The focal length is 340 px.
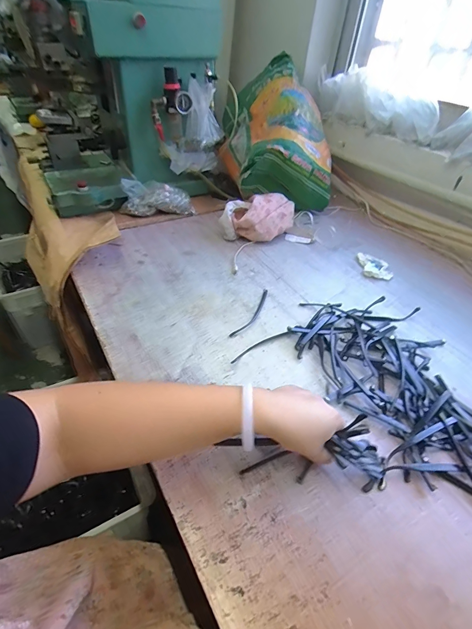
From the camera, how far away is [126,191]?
808 mm

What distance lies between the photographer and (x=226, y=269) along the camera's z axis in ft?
2.27

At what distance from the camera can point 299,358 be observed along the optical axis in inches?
20.41

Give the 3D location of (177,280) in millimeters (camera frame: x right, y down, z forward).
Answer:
(-114, -67, 655)

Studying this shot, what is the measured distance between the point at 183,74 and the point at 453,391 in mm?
804

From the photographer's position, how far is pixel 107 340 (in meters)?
0.53

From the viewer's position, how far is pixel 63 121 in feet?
2.77

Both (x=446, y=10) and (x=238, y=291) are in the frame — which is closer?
(x=238, y=291)

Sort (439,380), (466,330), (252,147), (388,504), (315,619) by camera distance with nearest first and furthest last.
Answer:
(315,619)
(388,504)
(439,380)
(466,330)
(252,147)

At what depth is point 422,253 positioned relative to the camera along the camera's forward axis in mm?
796

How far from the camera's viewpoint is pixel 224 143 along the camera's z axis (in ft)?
3.01

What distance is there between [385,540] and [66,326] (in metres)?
0.66

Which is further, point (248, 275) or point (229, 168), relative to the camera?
point (229, 168)

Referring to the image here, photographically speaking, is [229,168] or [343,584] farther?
[229,168]

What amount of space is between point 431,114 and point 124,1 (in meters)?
0.71

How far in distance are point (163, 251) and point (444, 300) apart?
1.913 feet

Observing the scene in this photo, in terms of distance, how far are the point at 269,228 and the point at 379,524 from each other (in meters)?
0.58

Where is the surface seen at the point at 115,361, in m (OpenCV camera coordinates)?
(-0.178, 0.070, 0.499)

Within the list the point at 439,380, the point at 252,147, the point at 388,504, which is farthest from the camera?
the point at 252,147

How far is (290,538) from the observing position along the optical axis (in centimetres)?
33.9

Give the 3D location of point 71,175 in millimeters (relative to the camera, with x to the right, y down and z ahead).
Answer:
(-418, -354, 857)

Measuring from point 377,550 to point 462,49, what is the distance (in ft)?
3.77

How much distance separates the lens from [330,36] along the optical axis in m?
0.96
